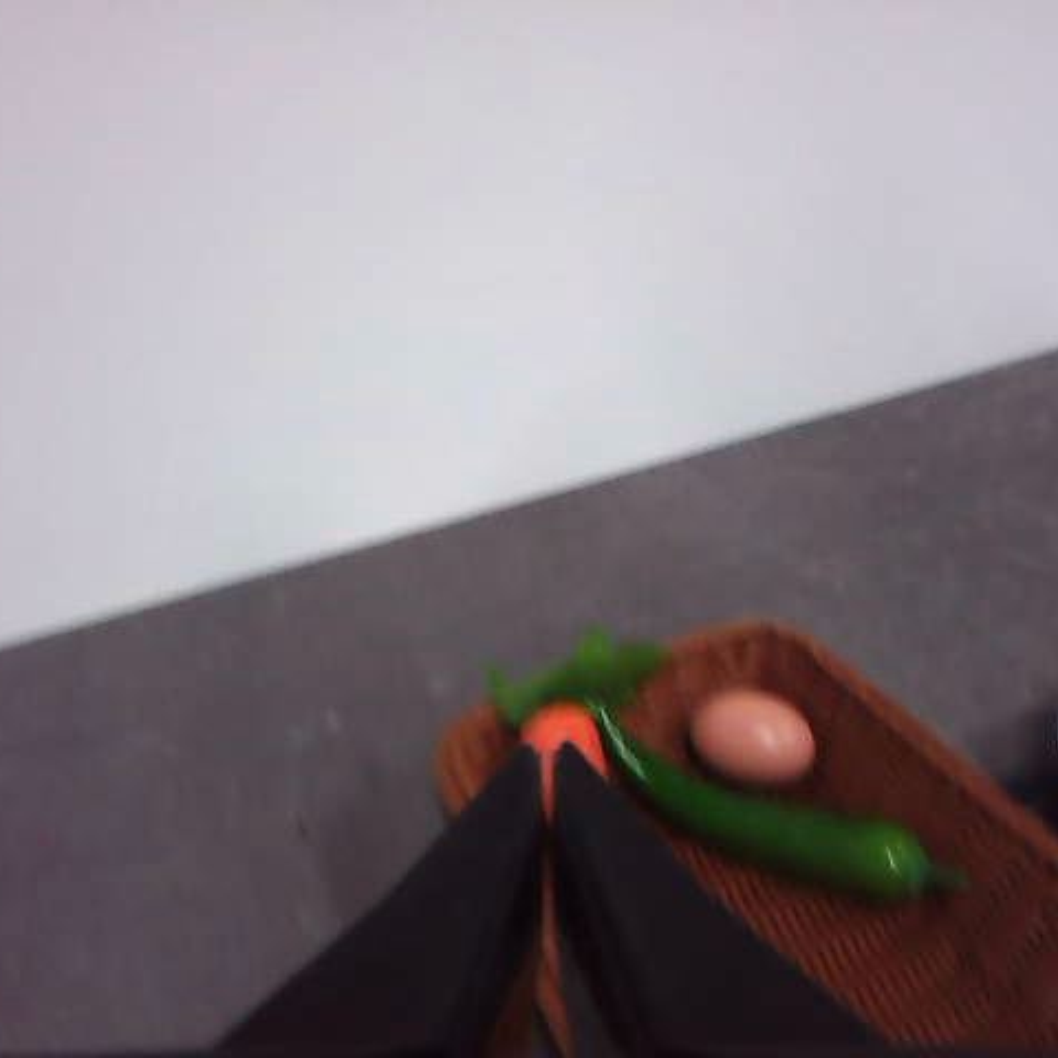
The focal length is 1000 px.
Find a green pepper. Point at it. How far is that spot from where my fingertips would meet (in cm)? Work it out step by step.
Where the fingertips would meet: at (555, 770), depth: about 12.3 cm
Green pepper: at (871, 858), depth: about 40.7 cm
Ahead = object depth - fingertip depth = 40.7 - 12.3 = 28.4 cm
Right of the fingertips: about 13.0 cm
Down from the fingertips: about 10.3 cm
Distance = sqrt(ahead^2 + right^2 + down^2) = sqrt(28.4^2 + 13.0^2 + 10.3^2) = 32.9 cm
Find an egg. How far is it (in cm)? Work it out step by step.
Location: (748, 732)
Edges: (691, 737), (812, 737)
Span in pixels = 812 - 691 = 121 px
Real span: about 5.8 cm
Distance from the camera = focal length * real span / span in pixels = 1000 * 5.8 / 121 = 47.9 cm
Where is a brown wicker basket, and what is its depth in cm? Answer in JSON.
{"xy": [1043, 957], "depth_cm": 37.0}
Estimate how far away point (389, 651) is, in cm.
66.9
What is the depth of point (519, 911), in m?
0.097
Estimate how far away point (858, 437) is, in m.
0.874
